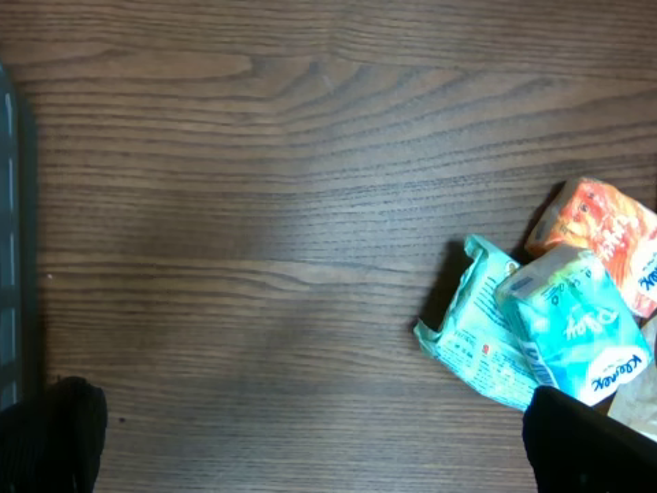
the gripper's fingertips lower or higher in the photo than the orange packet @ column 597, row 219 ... lower
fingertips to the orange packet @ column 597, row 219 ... 23 cm
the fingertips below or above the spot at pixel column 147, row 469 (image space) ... above
